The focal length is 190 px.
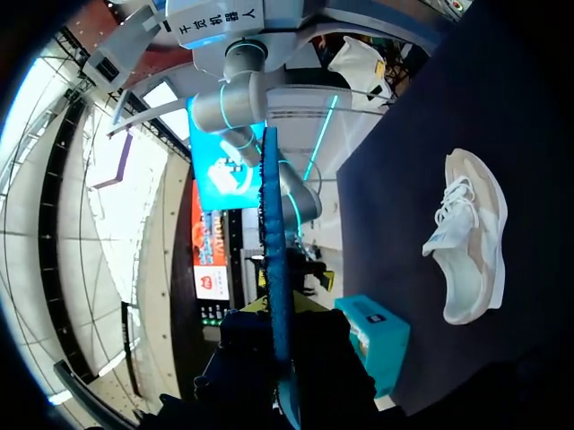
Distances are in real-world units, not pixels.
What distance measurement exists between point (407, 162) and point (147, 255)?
20.813 feet

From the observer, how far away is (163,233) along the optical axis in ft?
16.257

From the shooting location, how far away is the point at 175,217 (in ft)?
17.299

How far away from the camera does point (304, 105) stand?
3.106m

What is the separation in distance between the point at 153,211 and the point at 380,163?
6.032m

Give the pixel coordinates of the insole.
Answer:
[273,270]

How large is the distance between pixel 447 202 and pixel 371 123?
7.137 ft

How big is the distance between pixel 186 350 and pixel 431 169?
801.1 centimetres

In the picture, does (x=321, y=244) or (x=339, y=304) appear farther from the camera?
(x=321, y=244)

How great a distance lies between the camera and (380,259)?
1.999ft

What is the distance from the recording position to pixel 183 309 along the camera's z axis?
5379mm

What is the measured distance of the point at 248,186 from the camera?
157.4 centimetres

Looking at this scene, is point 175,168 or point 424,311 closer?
point 424,311

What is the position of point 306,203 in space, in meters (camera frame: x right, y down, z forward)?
(0.062, -0.046, 0.555)

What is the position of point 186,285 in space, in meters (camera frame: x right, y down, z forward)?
(-3.418, 2.293, 5.702)

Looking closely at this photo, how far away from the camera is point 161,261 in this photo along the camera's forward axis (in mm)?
4778

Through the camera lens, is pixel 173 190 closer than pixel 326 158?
No

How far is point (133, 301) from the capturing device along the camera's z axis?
13.466ft
